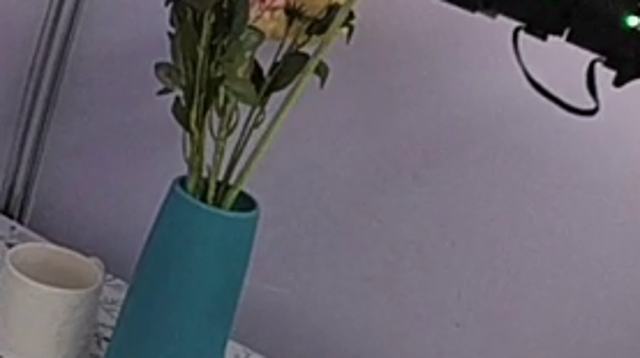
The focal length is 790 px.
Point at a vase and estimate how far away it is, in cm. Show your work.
Pixel: (169, 345)
Opposite edges: (125, 299), (229, 330)
Size in pixels = √((229 − 125)² + (330 − 299)²) = 109 px
Actual size ≈ 8.5 cm
Depth = focal length × actual size / size in pixels = 790 × 8.5 / 109 = 61.6 cm
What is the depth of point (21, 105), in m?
0.94
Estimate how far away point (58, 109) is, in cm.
95.0
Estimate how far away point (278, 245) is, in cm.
88.1
